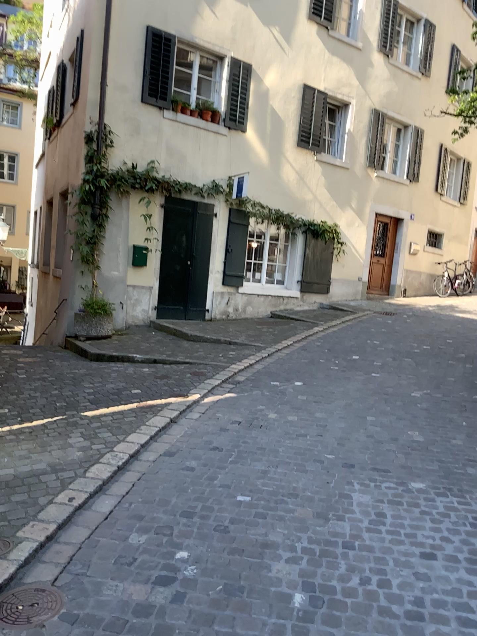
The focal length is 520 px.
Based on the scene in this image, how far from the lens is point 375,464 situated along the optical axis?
12.8 ft

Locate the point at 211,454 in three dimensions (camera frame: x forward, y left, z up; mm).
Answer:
(3943, 213, -1042)

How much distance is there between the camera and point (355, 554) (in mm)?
2701

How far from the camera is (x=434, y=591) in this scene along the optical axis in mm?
2420

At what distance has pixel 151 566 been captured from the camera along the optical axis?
252 centimetres

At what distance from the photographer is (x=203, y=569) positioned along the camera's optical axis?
251 centimetres

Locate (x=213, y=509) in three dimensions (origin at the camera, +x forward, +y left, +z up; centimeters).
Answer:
(311, 15, -114)

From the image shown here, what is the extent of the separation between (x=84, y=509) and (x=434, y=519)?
2.05 meters

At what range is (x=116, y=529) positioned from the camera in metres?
2.83

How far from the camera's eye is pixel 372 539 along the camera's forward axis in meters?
2.85

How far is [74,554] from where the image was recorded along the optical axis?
2584 millimetres

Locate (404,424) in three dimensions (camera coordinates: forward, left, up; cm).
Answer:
(484, -153, -100)

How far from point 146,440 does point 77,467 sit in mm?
714

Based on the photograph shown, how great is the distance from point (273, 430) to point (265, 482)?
3.48 ft

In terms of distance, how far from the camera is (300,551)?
8.85 ft
